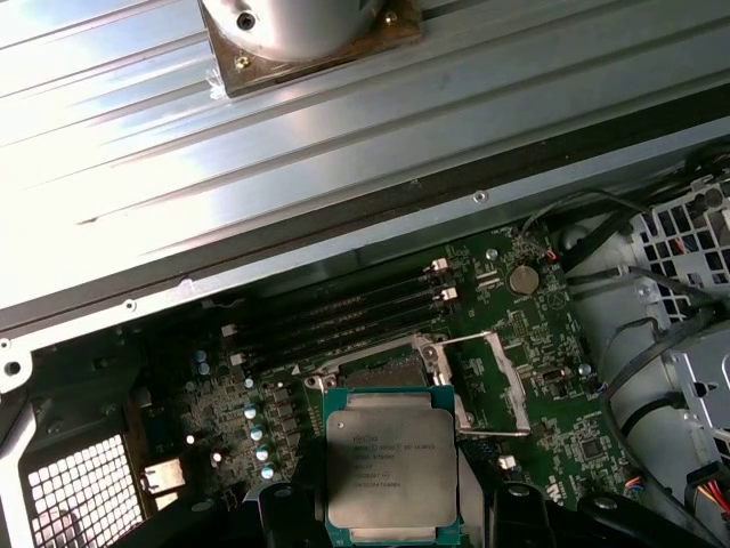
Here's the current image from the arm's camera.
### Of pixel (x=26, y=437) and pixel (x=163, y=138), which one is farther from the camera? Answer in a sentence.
I'd go with pixel (x=163, y=138).

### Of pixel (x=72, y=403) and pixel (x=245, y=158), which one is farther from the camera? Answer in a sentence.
I'd go with pixel (x=245, y=158).

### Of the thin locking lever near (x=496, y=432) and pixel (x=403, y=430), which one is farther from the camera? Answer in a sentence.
I'd go with the thin locking lever near (x=496, y=432).

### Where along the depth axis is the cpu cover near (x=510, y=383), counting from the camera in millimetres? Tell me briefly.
Roughly 309 millimeters from the viewpoint.

